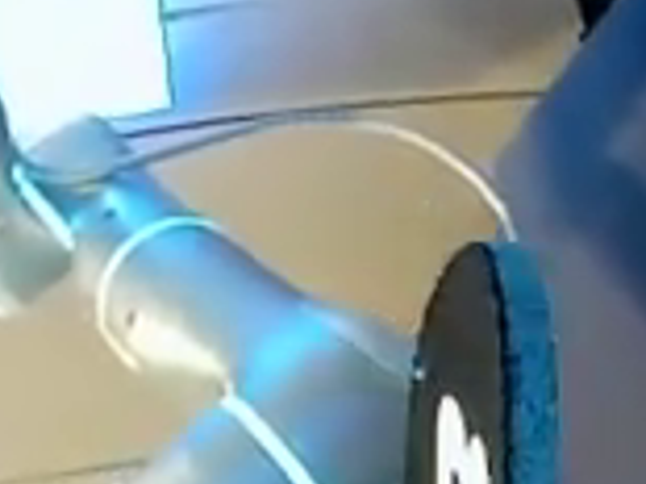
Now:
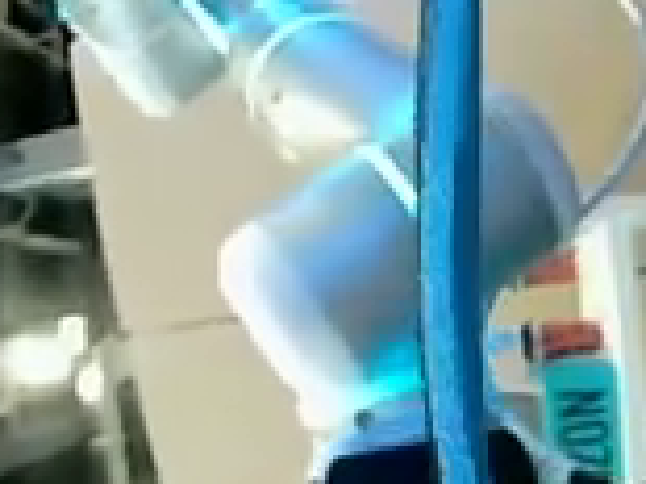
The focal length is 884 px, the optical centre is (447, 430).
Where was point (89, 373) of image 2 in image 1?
out of view
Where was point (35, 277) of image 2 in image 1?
out of view
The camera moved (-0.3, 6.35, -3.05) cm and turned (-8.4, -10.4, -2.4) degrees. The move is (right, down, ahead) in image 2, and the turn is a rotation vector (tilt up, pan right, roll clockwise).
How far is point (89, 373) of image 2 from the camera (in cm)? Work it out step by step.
Match in image 1: out of view, so can't triangulate
Estimated depth ≈ 794.9 cm
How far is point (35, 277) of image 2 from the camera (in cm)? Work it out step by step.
Match in image 1: out of view, so can't triangulate
Estimated depth ≈ 755.8 cm
